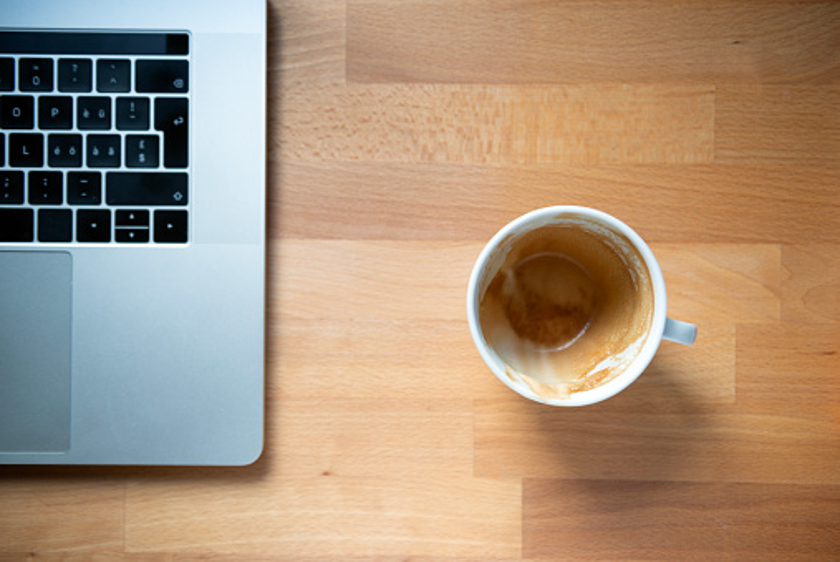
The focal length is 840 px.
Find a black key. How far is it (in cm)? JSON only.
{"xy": [146, 189], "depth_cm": 40.9}
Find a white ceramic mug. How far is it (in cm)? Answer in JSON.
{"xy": [565, 219], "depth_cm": 38.3}
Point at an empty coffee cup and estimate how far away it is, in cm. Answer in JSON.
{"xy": [569, 305], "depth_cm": 42.5}
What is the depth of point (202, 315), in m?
0.414
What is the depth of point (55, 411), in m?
0.416
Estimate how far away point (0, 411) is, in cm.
41.6
